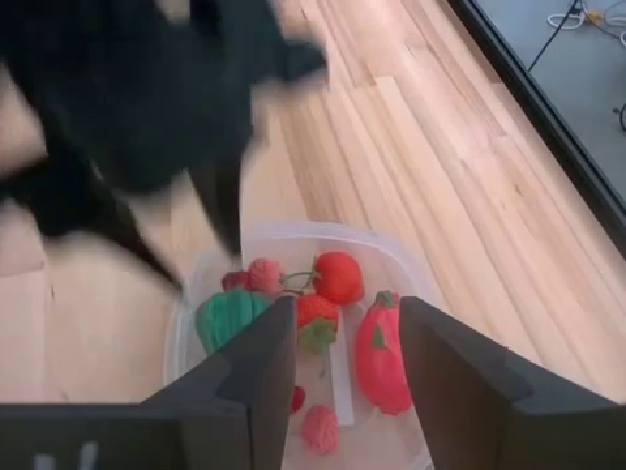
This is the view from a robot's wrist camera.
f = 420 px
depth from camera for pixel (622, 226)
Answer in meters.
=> Around 0.387m
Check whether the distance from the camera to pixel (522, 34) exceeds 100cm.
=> Yes
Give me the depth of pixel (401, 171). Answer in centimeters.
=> Around 40.1cm
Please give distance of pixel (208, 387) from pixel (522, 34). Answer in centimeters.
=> Around 246.9cm
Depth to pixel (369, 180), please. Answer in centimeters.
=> Around 39.0cm
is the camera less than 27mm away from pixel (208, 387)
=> No
